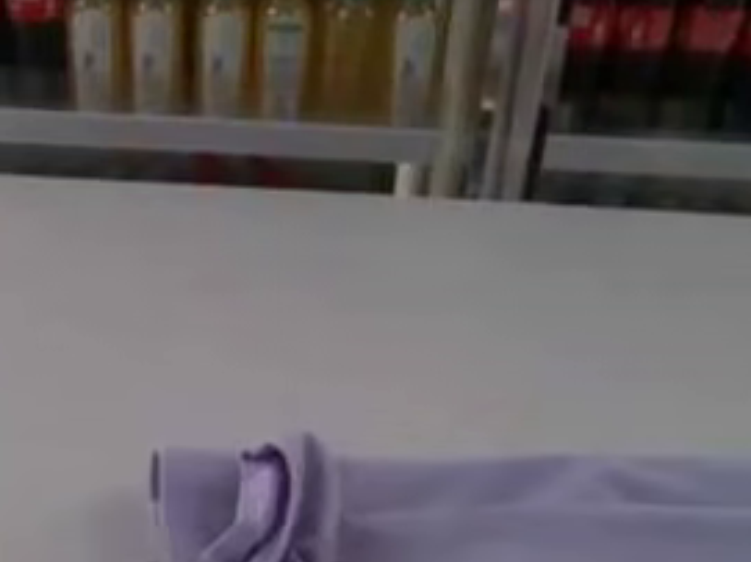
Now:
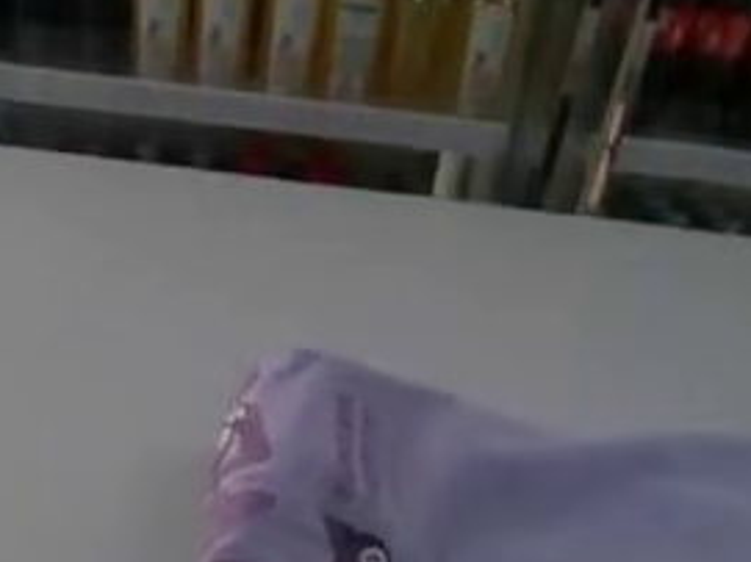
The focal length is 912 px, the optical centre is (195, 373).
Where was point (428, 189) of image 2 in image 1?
[381, 201]
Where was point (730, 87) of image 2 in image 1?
[659, 79]
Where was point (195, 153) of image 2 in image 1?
[151, 181]
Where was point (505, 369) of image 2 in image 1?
[324, 337]
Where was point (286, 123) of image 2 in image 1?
[224, 143]
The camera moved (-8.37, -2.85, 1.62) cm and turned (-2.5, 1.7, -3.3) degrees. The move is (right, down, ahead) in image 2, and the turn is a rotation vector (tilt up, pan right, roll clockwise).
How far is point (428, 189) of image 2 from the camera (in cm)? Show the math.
In image 1: (381, 201)
Lens distortion: small
Without the rotation = (381, 201) rotated by (2.5, -1.7, 3.3) degrees = (365, 171)
Shift in x = 365 - 428 = -63 px
Pixels from centre = 365 - 195 = 170 px
Depth = (focal length * move right - pixels from centre * move ahead) / shift = (912 * (-8.37) - 170 * 1.62) / (-63) = (-7633.44 - 275.4) / (-63) = -7908.84 / (-63) = 125.5 cm
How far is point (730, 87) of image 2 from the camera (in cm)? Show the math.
In image 1: (659, 79)
Lens distortion: small
Without the rotation = (659, 79) rotated by (2.5, -1.7, 3.3) degrees = (649, 66)
Shift in x = 649 - 730 = -81 px
Pixels from centre = 649 - 195 = 454 px
Depth = (focal length * move right - pixels from centre * move ahead) / shift = (912 * (-8.37) - 454 * 1.62) / (-81) = (-7633.44 - 735.48) / (-81) = -8368.92 / (-81) = 103.3 cm
